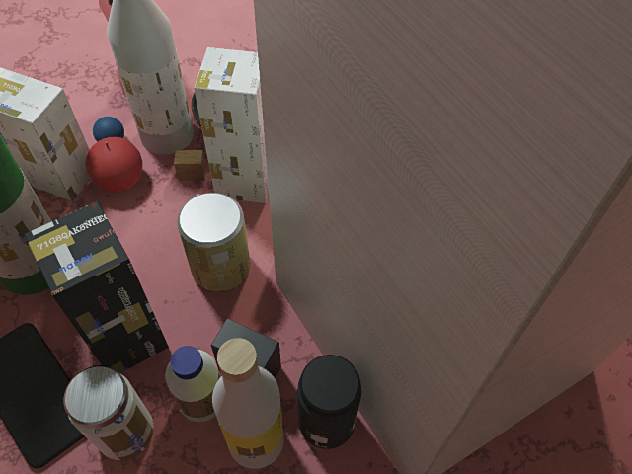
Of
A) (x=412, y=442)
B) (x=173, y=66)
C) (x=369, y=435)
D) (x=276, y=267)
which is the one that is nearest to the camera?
(x=412, y=442)

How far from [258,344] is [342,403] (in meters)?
0.12

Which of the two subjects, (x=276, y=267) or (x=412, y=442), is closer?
(x=412, y=442)

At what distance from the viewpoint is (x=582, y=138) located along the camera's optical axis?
9.05 inches

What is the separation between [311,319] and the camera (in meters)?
0.71

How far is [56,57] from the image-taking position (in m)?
1.00

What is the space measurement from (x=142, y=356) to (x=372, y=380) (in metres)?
0.28

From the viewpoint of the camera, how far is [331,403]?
583 millimetres

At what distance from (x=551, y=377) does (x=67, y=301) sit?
430mm

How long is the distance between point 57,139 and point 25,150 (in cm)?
4.6

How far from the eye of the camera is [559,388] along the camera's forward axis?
2.186 ft

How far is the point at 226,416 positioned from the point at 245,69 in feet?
1.23

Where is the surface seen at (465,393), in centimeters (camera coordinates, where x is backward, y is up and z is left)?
(-42.4, -10.4, -9.9)

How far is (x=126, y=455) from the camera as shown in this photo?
0.66 metres

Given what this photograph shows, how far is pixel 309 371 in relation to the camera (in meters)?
0.60

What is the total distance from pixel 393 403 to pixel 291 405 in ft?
0.54

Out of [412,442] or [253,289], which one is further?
[253,289]

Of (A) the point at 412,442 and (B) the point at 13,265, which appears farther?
(B) the point at 13,265

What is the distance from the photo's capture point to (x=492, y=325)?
1.149 ft

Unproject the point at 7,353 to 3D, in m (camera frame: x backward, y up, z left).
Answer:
(-0.725, -0.132, 0.351)

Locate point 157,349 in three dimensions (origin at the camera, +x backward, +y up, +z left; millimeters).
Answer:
(-728, -128, 181)

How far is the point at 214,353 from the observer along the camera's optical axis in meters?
0.68

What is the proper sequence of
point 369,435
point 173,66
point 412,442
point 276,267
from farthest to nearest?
point 173,66 → point 276,267 → point 369,435 → point 412,442
